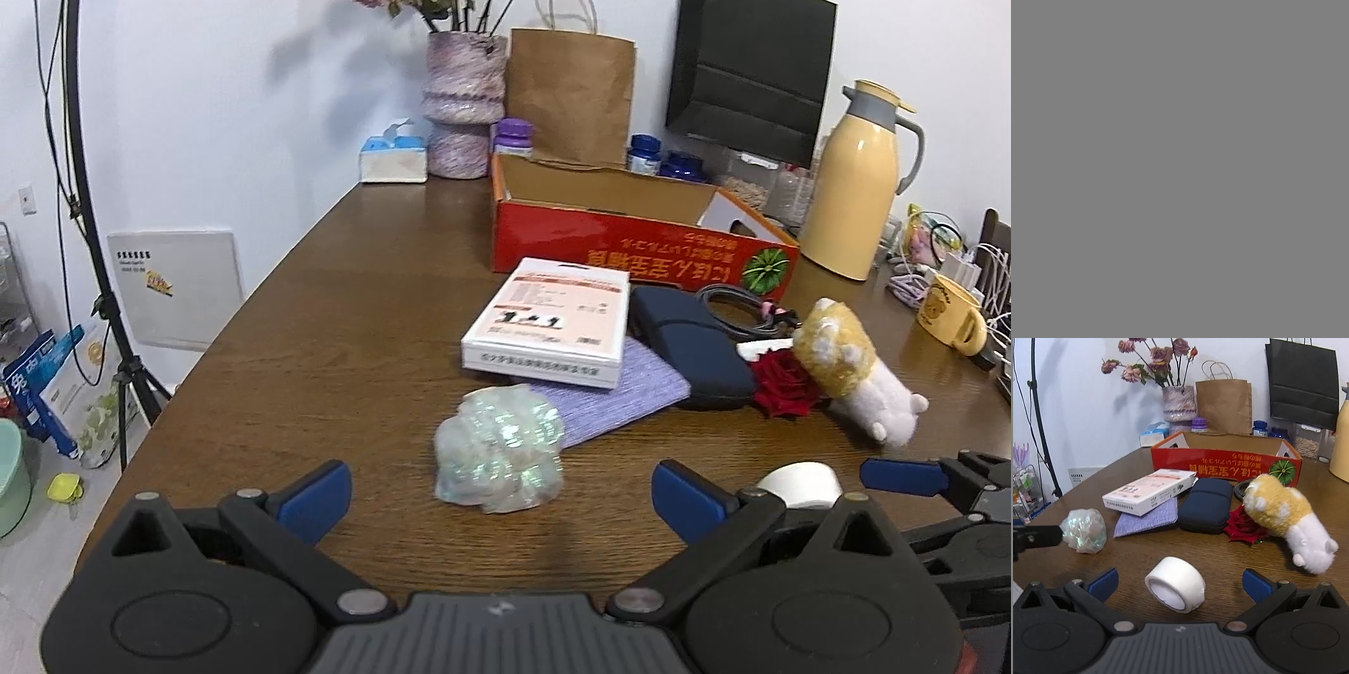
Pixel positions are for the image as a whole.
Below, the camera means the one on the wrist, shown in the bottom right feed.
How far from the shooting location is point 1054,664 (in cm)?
2.8

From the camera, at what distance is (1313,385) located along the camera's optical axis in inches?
17.30

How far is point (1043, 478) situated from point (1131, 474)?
1.45 m

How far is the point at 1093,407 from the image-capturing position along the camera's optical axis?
0.90 metres

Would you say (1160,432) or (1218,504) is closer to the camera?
(1218,504)

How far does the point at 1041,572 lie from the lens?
210 mm

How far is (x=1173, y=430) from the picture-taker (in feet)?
2.41

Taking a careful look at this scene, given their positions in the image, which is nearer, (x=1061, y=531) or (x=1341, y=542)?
(x=1061, y=531)

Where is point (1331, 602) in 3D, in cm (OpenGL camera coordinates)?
(7.1, -4.2, -6.0)

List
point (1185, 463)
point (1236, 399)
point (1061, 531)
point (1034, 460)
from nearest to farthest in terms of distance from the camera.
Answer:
point (1061, 531)
point (1185, 463)
point (1236, 399)
point (1034, 460)

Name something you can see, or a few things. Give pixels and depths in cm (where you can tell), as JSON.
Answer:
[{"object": "black paper bag", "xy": [1304, 381], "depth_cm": 45.0}, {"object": "purple cloth", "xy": [1145, 519], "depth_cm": 27.2}, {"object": "brown paper bag", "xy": [1223, 406], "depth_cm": 64.5}, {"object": "white flat carton", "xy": [1150, 491], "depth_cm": 29.3}, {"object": "mottled vase", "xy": [1179, 406], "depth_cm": 65.6}, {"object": "clear lidded jar", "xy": [1307, 441]}]

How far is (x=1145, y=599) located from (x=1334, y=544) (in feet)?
0.67

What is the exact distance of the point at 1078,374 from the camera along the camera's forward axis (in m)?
0.81

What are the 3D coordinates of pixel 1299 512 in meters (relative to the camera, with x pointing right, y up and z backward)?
(0.135, -0.005, -0.190)

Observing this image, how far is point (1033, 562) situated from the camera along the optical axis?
8.97 inches

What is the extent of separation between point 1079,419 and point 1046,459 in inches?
15.55

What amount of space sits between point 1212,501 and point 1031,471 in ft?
5.83

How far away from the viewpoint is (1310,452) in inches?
22.55
